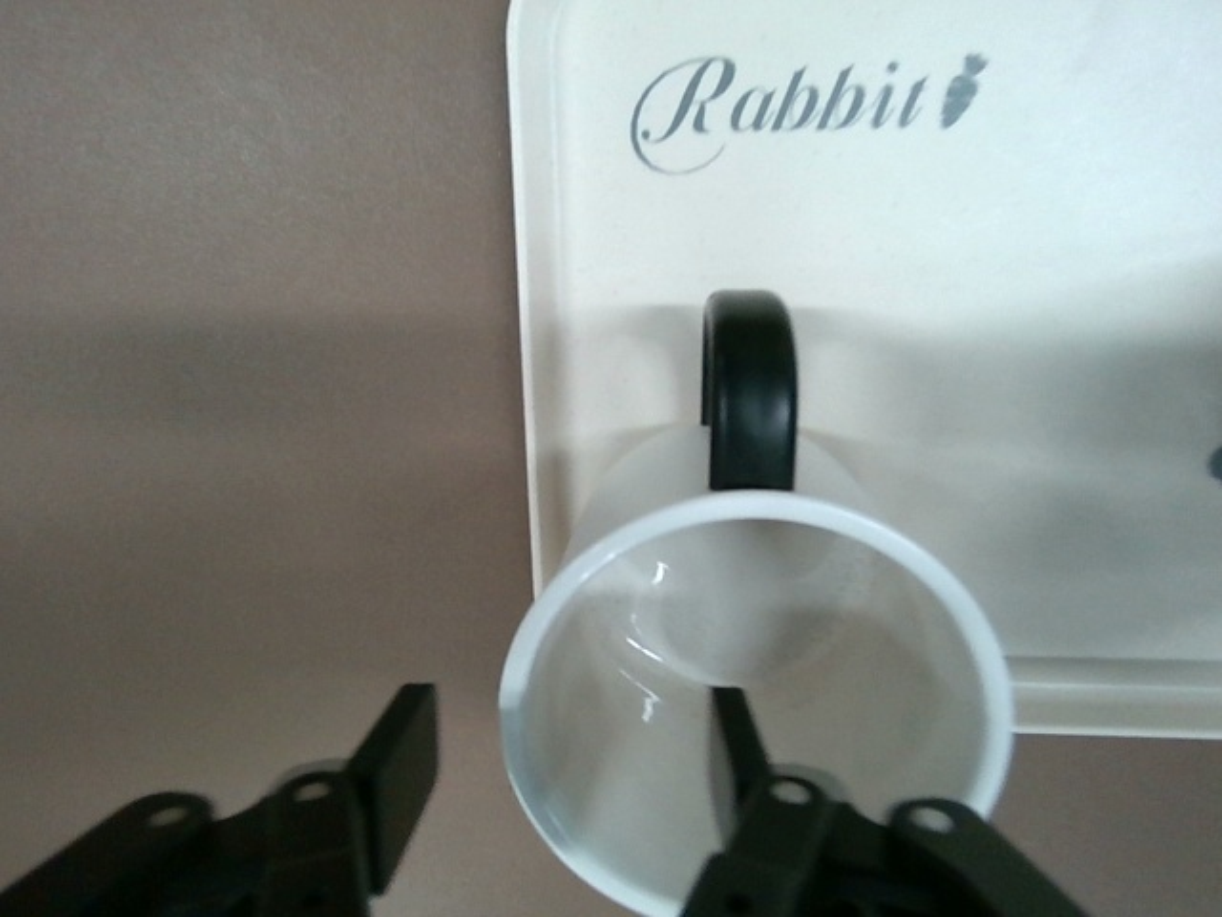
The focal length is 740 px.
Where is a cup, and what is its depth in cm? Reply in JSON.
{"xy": [732, 558], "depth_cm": 21.7}
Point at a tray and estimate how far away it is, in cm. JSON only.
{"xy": [974, 190], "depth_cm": 18.6}
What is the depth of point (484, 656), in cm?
23.9
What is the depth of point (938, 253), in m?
0.191
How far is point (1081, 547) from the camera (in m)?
0.210
